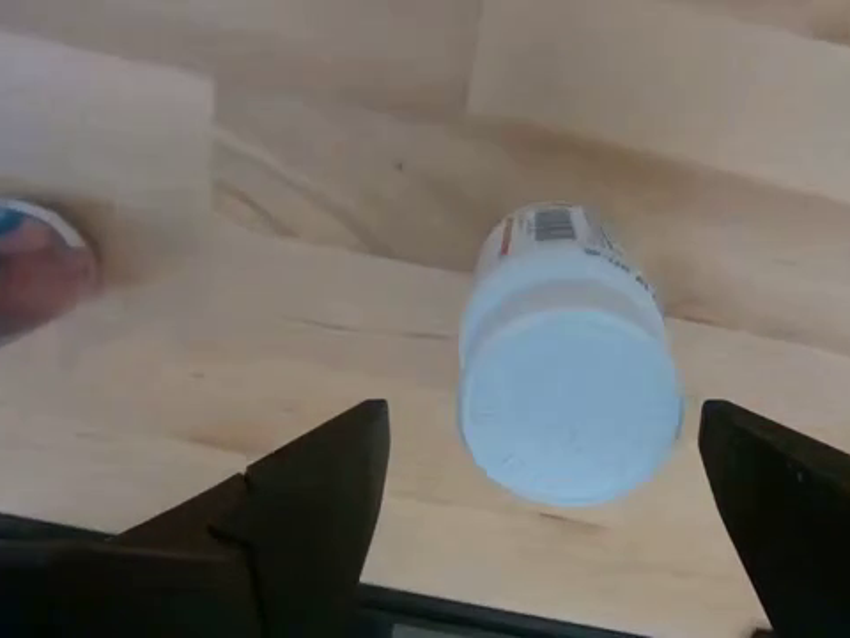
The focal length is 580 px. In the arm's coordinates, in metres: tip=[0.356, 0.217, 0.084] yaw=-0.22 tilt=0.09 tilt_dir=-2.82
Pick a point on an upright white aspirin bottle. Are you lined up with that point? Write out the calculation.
Upright white aspirin bottle: pixel (569, 371)
Spot straight below the gripper: (550, 417)
Error right in the picture ≈ 0.004 m
Error up in the picture ≈ 0.010 m
Picture right, in the arm's axes = (cos(yaw), sin(yaw)) = (cos(-0.22), sin(-0.22)) = (0.976, -0.218)
Picture up, in the arm's axes = (-sin(yaw), cos(yaw)) = (0.218, 0.976)
Move = error right · picture right + error up · picture up = 0.004 · (0.976, -0.218) + 0.010 · (0.218, 0.976) = (0.006, 0.009) m
Target = tip + move = (0.356, 0.217) + (0.006, 0.009) = (0.362, 0.226) m
Distance to move = √(0.006² + 0.009²) = 0.011 m
Lined up (within 0.02 m)? 0.011 < 0.02, so yes
